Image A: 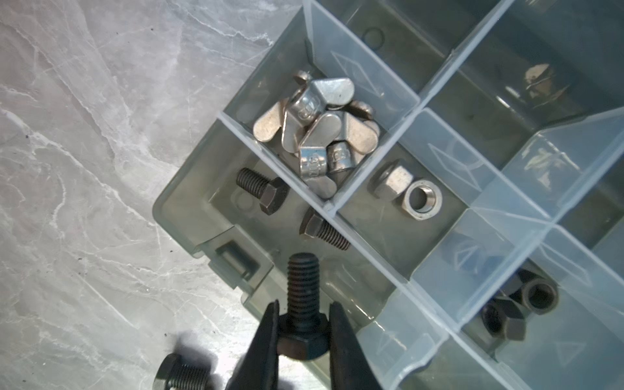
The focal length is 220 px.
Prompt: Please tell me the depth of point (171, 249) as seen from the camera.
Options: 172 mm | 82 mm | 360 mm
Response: 172 mm

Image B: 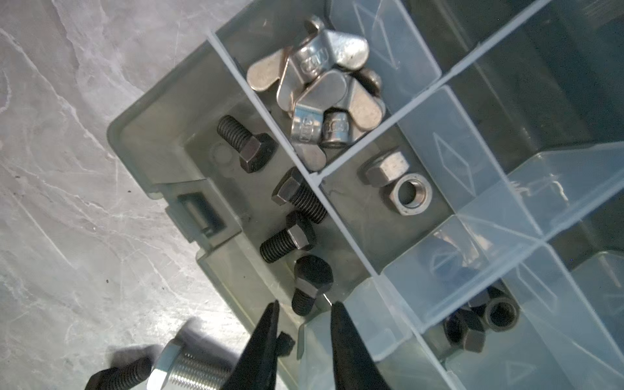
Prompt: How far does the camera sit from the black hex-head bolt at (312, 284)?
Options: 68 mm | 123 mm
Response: 123 mm

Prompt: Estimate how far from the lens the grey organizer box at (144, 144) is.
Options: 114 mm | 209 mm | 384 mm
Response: 114 mm

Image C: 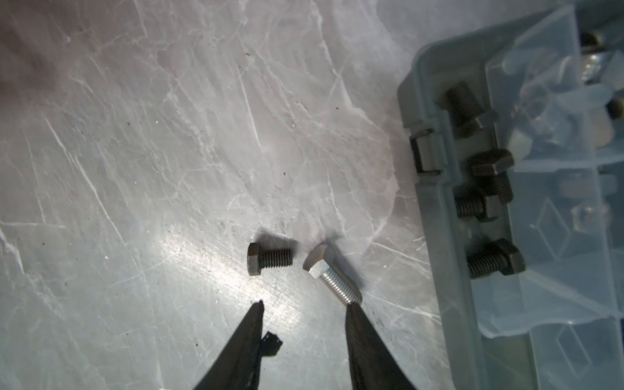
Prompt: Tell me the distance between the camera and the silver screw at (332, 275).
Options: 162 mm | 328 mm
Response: 162 mm

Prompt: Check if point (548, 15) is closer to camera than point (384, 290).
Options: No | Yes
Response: Yes

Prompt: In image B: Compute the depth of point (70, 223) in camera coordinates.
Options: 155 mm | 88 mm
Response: 155 mm

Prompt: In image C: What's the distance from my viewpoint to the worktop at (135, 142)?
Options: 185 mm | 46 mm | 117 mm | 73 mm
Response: 185 mm

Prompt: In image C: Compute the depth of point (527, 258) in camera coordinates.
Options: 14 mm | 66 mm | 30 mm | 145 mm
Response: 145 mm

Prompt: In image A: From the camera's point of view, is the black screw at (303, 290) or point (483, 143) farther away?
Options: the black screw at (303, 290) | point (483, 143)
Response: point (483, 143)

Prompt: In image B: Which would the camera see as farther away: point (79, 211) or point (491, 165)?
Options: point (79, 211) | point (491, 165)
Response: point (79, 211)

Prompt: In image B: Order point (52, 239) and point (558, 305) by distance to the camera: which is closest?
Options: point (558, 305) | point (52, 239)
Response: point (558, 305)

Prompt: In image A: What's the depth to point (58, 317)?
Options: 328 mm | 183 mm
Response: 183 mm

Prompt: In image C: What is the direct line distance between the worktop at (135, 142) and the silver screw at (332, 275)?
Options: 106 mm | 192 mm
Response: 192 mm

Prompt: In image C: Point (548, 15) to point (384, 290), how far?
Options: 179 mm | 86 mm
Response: 179 mm

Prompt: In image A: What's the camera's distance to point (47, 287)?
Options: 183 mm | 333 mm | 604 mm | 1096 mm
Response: 183 mm

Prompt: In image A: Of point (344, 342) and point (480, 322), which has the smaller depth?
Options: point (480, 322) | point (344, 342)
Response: point (344, 342)

